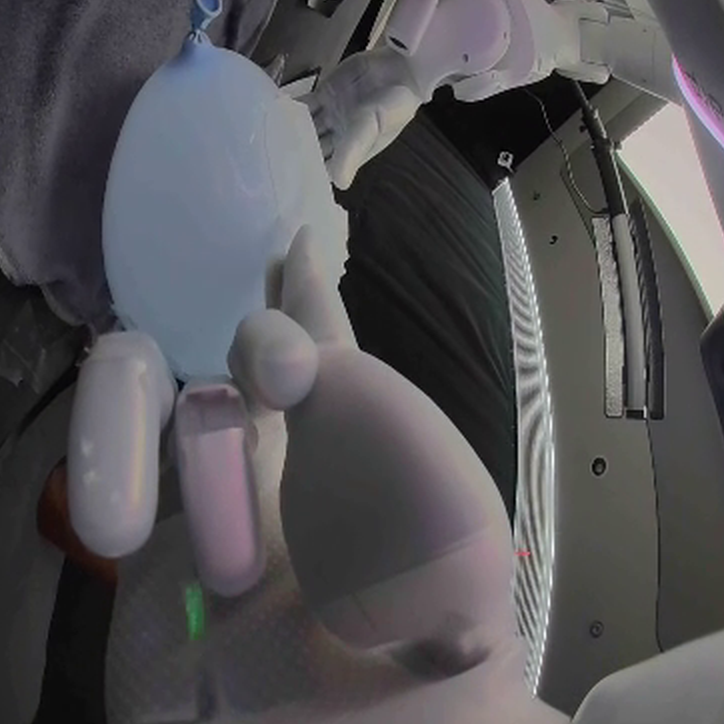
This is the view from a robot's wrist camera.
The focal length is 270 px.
Input: Tell me the distance from the viewpoint to the spot at pixel (423, 155). [m]
Output: 1.66
Input: What's the z-distance of the spot at pixel (497, 395) from the camera (m)?
Output: 1.41
Input: From where this photo was taken, how far away is the spot at pixel (523, 271) (m)?
Output: 1.75
Input: Measure the spot at pixel (473, 273) to the spot at pixel (423, 155), straight line. [m]
Output: 0.76
